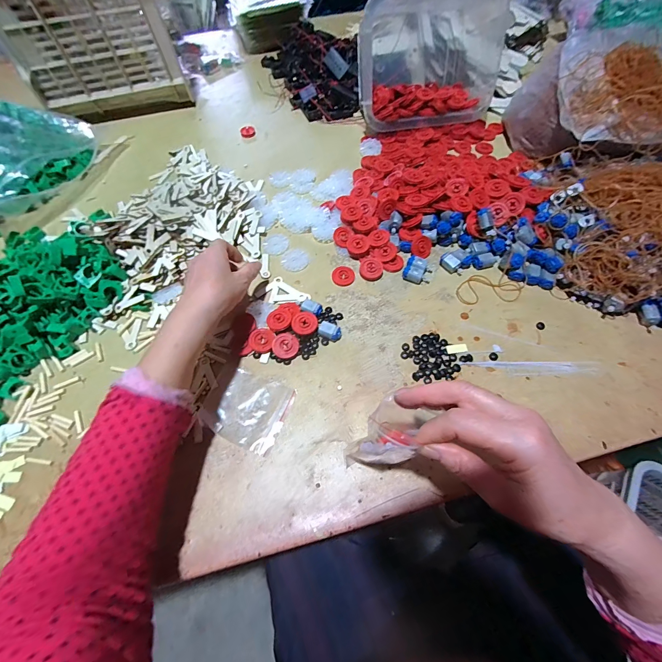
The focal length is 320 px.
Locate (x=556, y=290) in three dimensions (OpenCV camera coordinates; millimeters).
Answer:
(304, -54, 434)

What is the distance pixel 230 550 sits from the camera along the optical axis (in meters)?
0.303

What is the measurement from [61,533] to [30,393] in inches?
10.25

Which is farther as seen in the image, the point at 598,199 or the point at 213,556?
the point at 598,199

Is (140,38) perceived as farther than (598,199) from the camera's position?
Yes

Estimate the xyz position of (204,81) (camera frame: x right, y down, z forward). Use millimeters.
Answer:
(-286, -564, 728)

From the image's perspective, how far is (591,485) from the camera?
0.211 m

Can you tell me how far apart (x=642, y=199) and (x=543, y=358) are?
0.233 meters

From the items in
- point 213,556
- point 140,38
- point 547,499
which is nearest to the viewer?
point 547,499

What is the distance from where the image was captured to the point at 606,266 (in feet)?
1.263

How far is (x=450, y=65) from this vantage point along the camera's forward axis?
63.4 centimetres

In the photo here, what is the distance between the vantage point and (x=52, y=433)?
0.359m

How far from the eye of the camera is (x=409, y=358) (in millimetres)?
394

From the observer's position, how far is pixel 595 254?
39.6 centimetres

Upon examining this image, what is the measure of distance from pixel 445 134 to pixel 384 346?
45.6cm

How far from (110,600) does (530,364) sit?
446mm

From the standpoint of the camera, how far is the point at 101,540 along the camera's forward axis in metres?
0.219

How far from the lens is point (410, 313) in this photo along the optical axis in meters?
0.427

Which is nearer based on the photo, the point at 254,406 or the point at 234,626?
the point at 254,406

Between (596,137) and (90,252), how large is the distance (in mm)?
727

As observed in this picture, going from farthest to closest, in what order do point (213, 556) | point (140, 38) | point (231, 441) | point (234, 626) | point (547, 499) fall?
point (234, 626) → point (140, 38) → point (231, 441) → point (213, 556) → point (547, 499)

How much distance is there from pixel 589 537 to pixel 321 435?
231 mm

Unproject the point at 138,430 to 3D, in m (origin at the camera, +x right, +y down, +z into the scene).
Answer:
(-0.153, 0.079, 0.255)
